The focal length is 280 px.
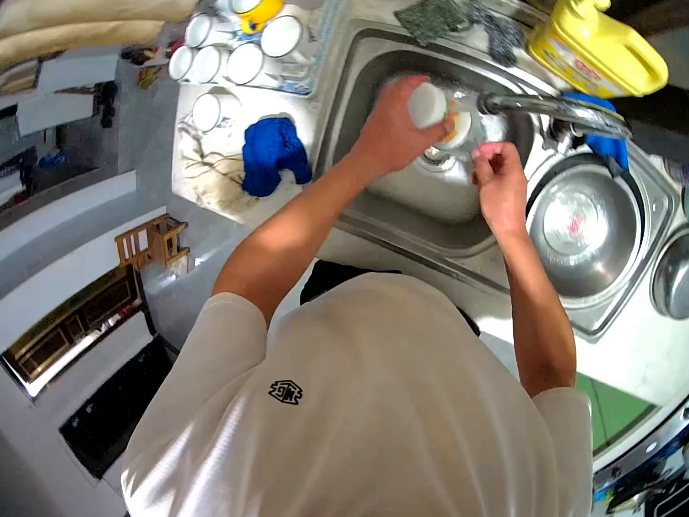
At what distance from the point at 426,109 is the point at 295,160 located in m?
0.283

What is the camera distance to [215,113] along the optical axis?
17.94 inches

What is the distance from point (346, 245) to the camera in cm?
56.8

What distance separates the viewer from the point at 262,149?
0.481m

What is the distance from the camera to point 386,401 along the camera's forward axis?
0.196m

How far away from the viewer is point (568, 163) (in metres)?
0.351

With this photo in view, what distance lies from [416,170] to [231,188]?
42.0cm

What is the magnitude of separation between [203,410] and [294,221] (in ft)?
0.709

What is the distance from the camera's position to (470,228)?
1.972 ft

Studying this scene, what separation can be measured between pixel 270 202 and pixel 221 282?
32.2 cm

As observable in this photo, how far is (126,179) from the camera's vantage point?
1.452 meters

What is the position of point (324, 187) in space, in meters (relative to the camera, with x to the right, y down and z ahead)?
(-0.023, -0.085, 0.328)

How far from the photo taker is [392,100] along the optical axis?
328mm

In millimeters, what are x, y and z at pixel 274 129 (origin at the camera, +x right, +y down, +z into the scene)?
(-129, -237, 469)

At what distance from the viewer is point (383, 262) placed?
549mm

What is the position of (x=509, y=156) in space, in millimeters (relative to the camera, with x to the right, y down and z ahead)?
(221, -138, 313)
